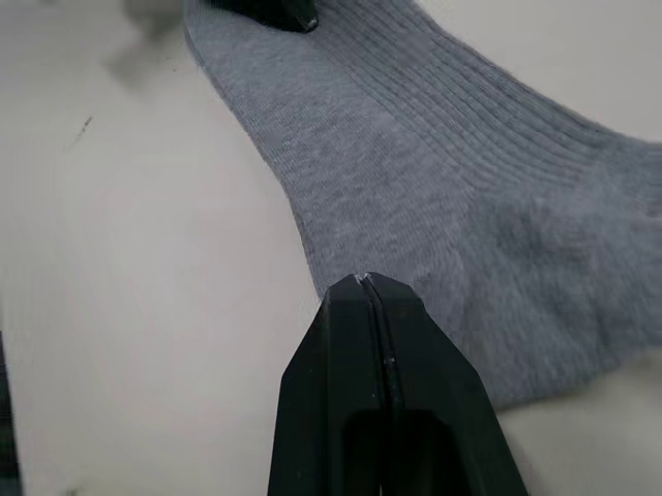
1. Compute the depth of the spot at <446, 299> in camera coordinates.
From the lens, the spot at <446, 299> is about 0.099 metres away.
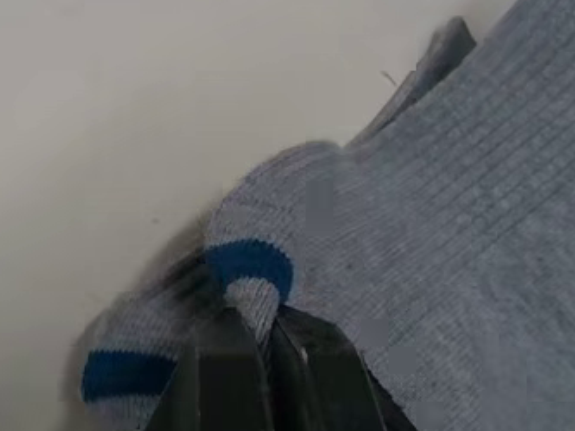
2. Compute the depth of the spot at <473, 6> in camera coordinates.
From the lens, the spot at <473, 6> is about 0.238 metres away.
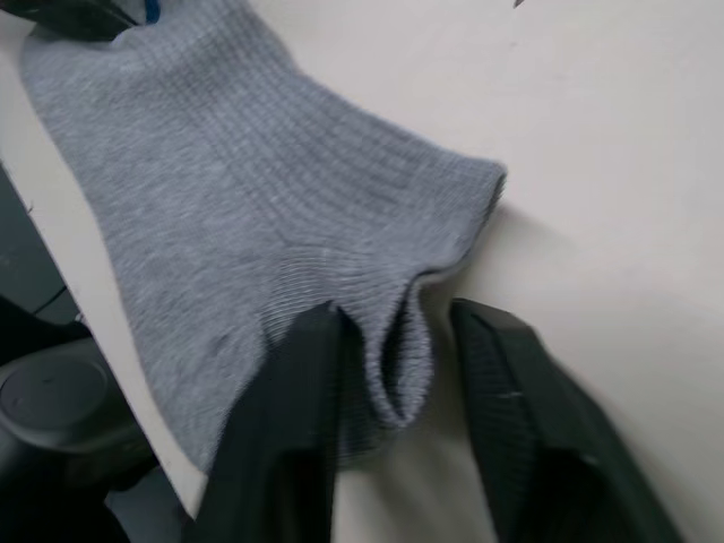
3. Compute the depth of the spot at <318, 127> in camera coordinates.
From the lens, the spot at <318, 127> is about 0.124 metres away.
